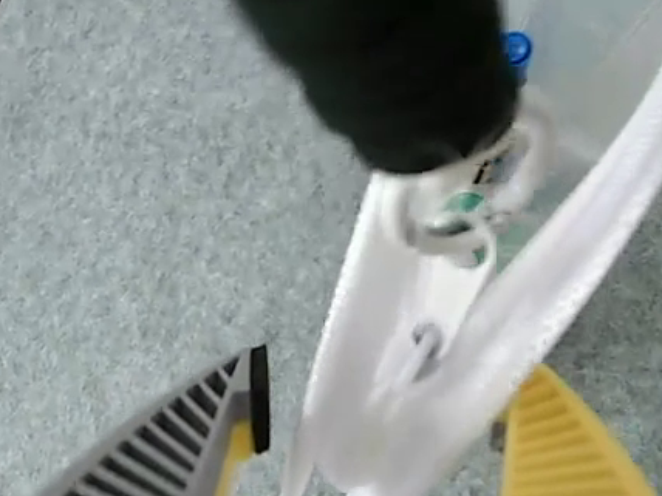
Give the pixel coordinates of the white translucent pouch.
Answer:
(396, 427)

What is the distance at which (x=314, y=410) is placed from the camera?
148 mm

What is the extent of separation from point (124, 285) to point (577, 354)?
0.737ft

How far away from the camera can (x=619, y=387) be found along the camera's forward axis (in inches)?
10.71

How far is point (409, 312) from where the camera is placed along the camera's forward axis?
0.149 metres

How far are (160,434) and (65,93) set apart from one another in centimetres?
36.5

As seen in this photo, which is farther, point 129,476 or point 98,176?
point 98,176

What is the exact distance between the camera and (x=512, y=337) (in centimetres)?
13.3

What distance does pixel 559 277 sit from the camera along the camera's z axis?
0.130 meters

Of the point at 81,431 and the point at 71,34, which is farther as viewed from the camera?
the point at 71,34

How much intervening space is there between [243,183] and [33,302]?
142 millimetres

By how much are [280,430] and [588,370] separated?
0.434ft

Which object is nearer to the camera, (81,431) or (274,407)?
(274,407)

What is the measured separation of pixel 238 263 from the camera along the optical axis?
0.345 meters

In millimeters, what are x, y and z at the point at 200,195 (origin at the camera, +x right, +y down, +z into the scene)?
(-68, -27, 364)

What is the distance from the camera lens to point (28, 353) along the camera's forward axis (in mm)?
380

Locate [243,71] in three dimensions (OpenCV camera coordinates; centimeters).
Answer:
(-4.7, -9.4, 37.4)

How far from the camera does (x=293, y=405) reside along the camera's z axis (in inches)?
12.46
